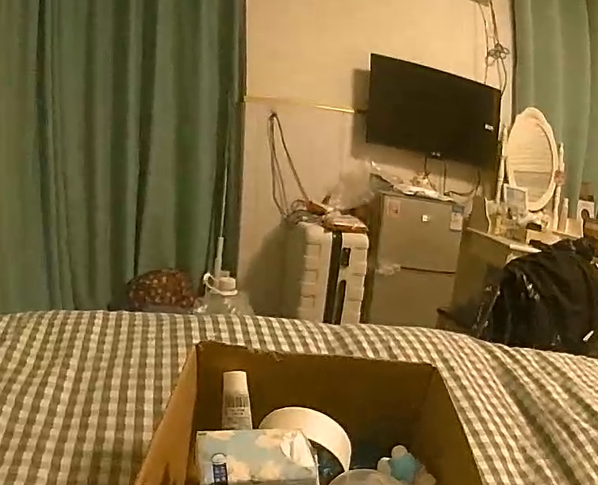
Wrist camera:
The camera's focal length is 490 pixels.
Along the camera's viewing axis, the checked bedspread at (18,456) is 0.35 m out.
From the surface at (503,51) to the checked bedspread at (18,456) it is 2.80 m.
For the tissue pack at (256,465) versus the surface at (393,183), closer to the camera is the tissue pack at (256,465).
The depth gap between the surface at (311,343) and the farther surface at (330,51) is 1.61 m.
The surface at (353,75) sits 2.27 m from the camera.
